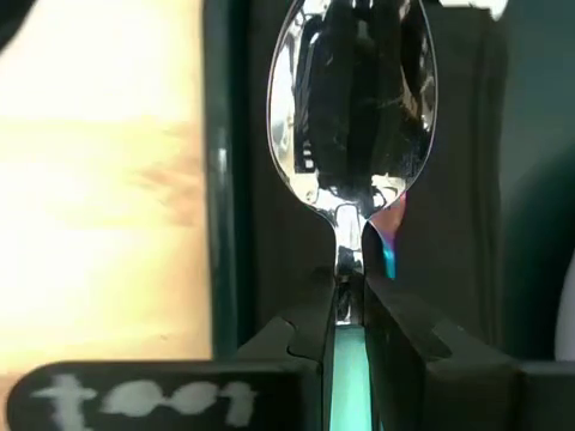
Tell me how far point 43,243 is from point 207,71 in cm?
9.2

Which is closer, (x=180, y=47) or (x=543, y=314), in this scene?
(x=180, y=47)

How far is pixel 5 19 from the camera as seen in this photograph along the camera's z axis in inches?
6.11

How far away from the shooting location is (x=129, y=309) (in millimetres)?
161

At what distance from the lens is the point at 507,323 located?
0.193m

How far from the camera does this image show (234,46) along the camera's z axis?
0.503 ft

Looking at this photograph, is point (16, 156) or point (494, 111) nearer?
point (16, 156)

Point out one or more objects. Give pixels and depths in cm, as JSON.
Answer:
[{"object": "teal-handled spoon", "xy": [350, 108], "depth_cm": 9.4}]

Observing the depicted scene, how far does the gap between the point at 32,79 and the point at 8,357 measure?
10.6 centimetres

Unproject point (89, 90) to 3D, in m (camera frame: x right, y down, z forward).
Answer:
(-0.079, -0.050, 0.160)

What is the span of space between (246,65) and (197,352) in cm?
12.1

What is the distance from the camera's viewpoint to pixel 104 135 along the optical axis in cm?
16.1

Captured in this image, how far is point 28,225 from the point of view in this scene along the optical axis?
0.155m

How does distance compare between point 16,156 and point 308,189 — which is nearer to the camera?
point 308,189

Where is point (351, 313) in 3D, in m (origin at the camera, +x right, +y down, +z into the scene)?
(0.016, 0.025, 0.097)

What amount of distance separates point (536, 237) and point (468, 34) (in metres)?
0.112

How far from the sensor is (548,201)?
202 millimetres

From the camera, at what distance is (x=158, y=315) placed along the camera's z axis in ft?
0.535
